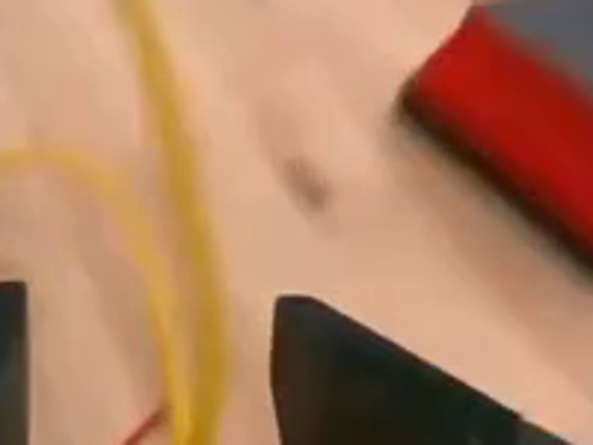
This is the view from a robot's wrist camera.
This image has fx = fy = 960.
From where the picture was taken, the spot at pixel (x=60, y=283) is about thirty centimetres away.
The photo places the spot at pixel (x=149, y=360) at a depth of twenty-nine centimetres.
When the spot at pixel (x=51, y=132) and the spot at pixel (x=422, y=425) are compared by distance to the camera, the closer is the spot at pixel (x=422, y=425).
Relative to the camera, the spot at pixel (x=241, y=143) sits at a depth of thirty-seven centimetres.
